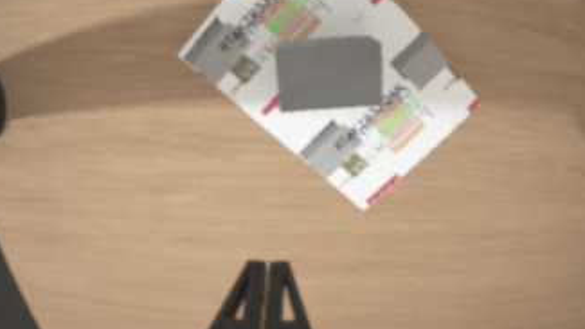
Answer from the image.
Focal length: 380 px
wrist-cam vertical offset from the gripper's centerline to the book at (x=330, y=6): Up 6 cm
Cam-frame TCP up/down to face the block at (x=328, y=72): Up
the book at (x=330, y=6) left or right of hand: Right
the block at (x=328, y=72) horizontal side vs hand: Right
sideways offset of point (x=447, y=114) from fingertips: Right 12 cm
TCP to the book at (x=330, y=6) along tool axis: 19 cm
